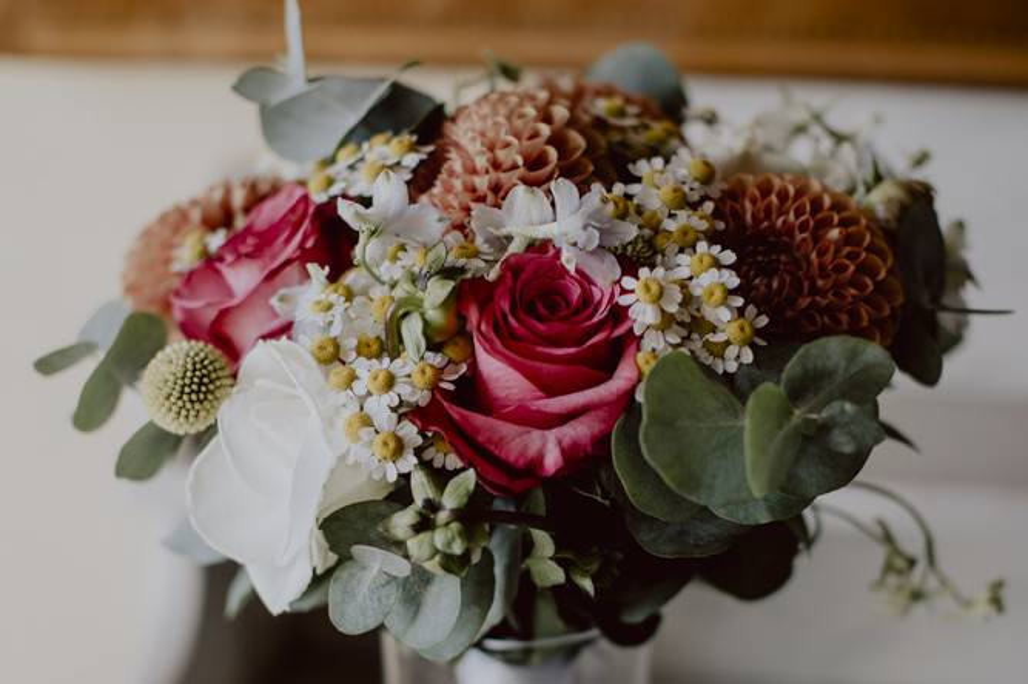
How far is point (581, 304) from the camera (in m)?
0.367
